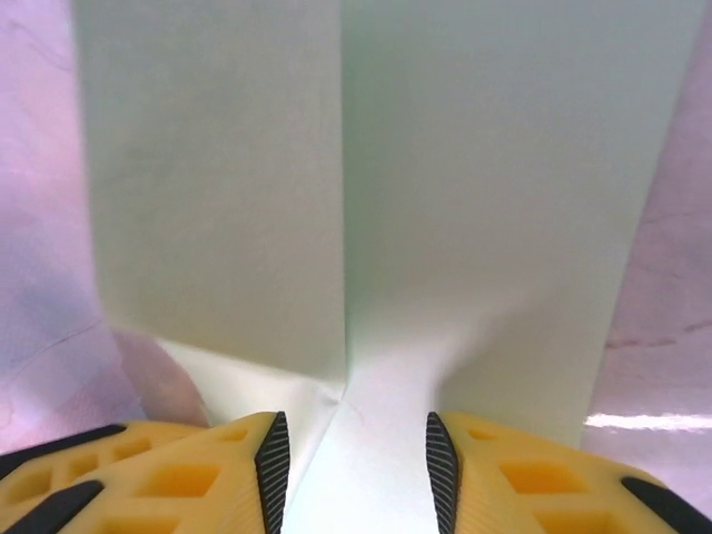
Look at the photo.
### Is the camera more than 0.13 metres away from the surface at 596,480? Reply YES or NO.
NO

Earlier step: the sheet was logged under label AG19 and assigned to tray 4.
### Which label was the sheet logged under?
AG19

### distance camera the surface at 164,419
About 0.143 metres

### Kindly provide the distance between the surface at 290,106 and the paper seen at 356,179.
About 0.016 metres

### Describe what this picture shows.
A pale, folded sheet of paper lies on a pinkish-purple surface, with two yellow and black gripper fingers reaching in from the bottom.

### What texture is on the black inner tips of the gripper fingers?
Fine parallel ridges

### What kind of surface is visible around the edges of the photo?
A pinkish-purple surface

